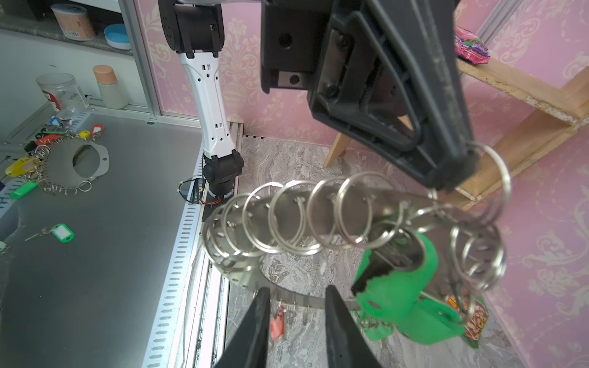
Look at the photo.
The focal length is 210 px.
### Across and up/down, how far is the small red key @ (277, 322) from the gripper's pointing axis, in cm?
left by 3.5 centimetres / down by 34.7 centimetres

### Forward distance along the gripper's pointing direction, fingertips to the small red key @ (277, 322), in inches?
7.6 inches

